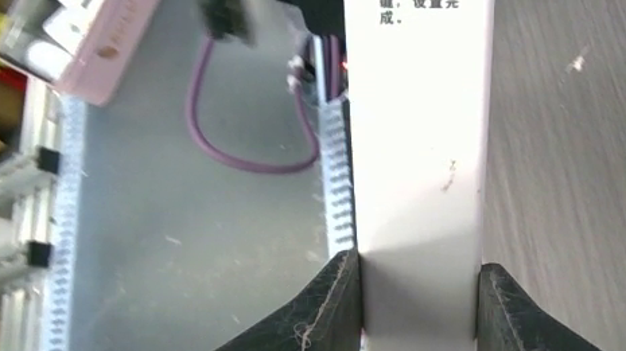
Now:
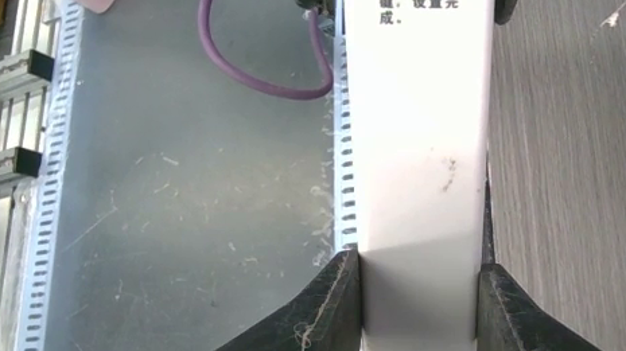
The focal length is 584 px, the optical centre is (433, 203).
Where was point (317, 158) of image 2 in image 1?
[309, 224]
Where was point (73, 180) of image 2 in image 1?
[82, 268]
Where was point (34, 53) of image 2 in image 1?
[41, 149]
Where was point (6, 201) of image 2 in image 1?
[20, 293]
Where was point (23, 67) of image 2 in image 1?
[32, 164]
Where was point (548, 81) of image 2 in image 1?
[523, 128]
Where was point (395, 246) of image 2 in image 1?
moved
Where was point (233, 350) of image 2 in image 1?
on the gripper
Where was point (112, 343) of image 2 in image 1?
out of view
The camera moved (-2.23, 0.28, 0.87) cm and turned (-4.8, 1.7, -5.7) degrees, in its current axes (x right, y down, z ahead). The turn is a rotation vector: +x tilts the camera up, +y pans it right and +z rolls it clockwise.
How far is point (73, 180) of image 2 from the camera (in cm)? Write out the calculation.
Same point in image 1: (82, 268)
Lens distortion: small
Corrected for the turn = (82, 268) rotated by (4.8, -1.7, 5.7) degrees = (57, 183)
Shift in x = 57 − 73 = -16 px
Pixels from centre = 57 − 433 = -376 px
Depth = (focal length × move right − pixels from centre × move ahead) ÷ shift = (584 × (-2.23) − (-376) × 0.87) ÷ (-16) = (-1302.32 − (-327.12)) ÷ (-16) = -975.2 ÷ (-16) = 61.0 cm
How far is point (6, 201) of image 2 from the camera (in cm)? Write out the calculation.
Same point in image 1: (20, 293)
Lens distortion: small
Corrected for the turn = (20, 293) rotated by (4.8, -1.7, 5.7) degrees = (-8, 202)
Shift in x = -8 − 6 = -14 px
Pixels from centre = -8 − 433 = -441 px
Depth = (focal length × move right − pixels from centre × move ahead) ÷ shift = (584 × (-2.23) − (-441) × 0.87) ÷ (-14) = (-1302.32 − (-383.67)) ÷ (-14) = -918.65 ÷ (-14) = 65.6 cm
